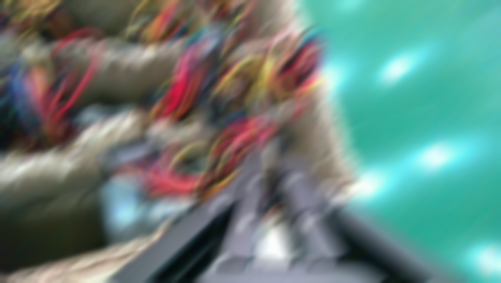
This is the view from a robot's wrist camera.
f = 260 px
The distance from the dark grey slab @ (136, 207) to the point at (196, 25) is 6.7 inches.
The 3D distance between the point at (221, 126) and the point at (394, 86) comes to 76.1 inches.
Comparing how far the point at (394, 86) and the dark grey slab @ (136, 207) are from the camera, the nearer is the dark grey slab @ (136, 207).
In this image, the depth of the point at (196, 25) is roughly 9.1 inches.
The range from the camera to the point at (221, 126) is 8.2 inches.
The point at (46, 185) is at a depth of 7.1 inches.
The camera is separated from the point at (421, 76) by 75.2 inches.
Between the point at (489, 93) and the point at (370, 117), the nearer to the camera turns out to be the point at (370, 117).
